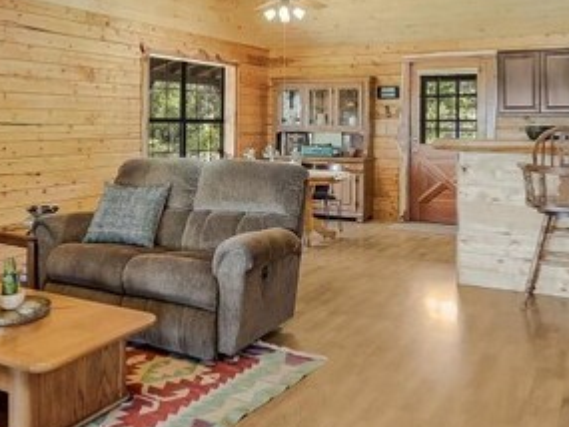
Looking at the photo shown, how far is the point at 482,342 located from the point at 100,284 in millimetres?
2224

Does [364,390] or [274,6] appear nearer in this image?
[364,390]

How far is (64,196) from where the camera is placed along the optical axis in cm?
553

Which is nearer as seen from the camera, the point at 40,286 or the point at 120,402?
the point at 120,402

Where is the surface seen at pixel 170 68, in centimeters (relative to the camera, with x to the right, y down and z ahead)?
(-128, -162, 695)

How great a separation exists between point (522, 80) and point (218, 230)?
492cm

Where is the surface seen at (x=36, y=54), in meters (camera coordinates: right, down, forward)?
(-2.06, -1.32, 5.07)

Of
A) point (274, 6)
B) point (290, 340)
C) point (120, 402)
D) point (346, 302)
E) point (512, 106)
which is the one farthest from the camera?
point (512, 106)

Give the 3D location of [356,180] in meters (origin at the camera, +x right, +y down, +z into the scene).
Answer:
(0.89, -0.45, 8.22)

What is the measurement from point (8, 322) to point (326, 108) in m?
6.33

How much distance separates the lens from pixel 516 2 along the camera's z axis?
6.76 m

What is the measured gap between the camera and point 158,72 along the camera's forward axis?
674cm

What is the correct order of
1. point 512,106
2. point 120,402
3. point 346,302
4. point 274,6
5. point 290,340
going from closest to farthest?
point 120,402 → point 290,340 → point 346,302 → point 274,6 → point 512,106

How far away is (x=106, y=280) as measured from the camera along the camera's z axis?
3670 millimetres

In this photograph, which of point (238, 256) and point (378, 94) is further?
point (378, 94)

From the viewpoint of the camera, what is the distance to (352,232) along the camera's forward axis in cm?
758

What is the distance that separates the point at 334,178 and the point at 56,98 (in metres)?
2.69

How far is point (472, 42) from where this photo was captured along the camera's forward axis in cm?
762

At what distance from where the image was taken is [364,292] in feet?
16.3

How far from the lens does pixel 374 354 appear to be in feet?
12.0

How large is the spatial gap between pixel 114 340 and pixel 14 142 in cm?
294

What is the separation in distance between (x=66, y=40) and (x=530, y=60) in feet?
16.6

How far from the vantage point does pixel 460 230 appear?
526 cm
